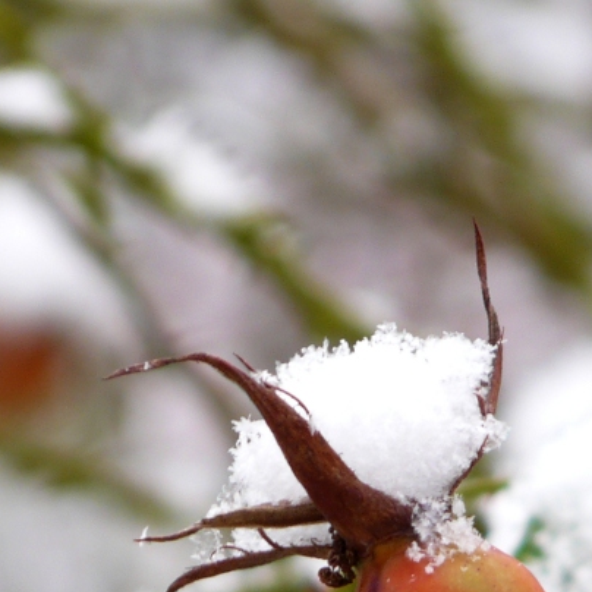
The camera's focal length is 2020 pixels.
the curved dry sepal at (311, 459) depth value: 0.156 metres
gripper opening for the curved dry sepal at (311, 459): 0.004 metres
